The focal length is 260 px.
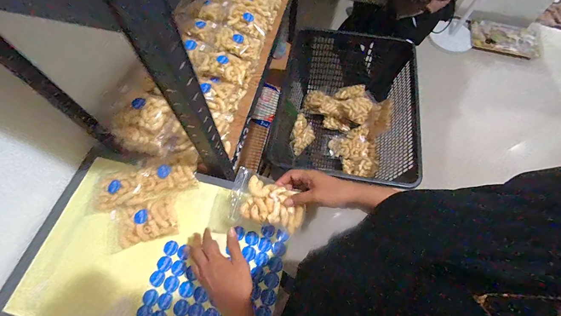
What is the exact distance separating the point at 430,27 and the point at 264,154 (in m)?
0.839

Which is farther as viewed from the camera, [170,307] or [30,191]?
[30,191]

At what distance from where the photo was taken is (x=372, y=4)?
3.284 ft

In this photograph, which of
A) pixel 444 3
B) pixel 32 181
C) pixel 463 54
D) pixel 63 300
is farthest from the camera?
pixel 463 54

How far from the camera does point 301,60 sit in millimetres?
1039

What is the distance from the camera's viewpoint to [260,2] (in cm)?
73.4

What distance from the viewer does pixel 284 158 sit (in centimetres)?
102.0

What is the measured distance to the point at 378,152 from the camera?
0.954 m

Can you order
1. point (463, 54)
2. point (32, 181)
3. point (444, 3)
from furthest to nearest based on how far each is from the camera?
point (463, 54)
point (444, 3)
point (32, 181)

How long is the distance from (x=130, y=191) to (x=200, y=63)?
1.137 ft

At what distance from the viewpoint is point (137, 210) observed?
1.739 feet

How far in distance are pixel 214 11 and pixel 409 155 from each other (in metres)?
0.665

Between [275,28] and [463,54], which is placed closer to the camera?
[275,28]

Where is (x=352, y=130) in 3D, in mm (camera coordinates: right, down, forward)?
(276, -105, 1005)

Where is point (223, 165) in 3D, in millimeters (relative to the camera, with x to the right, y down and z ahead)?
(-134, 17, 620)

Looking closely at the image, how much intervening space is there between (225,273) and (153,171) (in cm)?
28.4

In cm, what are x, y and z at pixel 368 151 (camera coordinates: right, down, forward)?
(32.7, -2.4, 97.3)

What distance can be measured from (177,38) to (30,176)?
49.2cm

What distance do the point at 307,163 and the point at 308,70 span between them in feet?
1.218

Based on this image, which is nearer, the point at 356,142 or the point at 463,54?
the point at 356,142

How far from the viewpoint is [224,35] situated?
0.666 m

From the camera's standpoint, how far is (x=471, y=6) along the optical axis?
168.6cm

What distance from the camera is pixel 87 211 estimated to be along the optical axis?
0.529m
